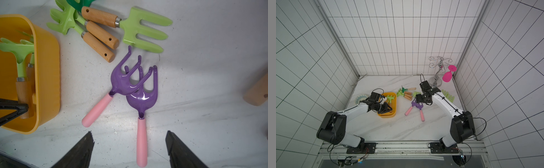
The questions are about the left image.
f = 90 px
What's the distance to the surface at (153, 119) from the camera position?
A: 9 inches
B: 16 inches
A

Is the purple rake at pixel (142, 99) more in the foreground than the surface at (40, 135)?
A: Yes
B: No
A

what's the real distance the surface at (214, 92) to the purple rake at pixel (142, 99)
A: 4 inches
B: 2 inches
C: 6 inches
C

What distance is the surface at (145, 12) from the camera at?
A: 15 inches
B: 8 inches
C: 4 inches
B

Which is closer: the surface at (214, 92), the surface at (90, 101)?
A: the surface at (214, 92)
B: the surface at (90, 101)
A

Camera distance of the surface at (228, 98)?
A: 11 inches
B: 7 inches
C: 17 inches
B

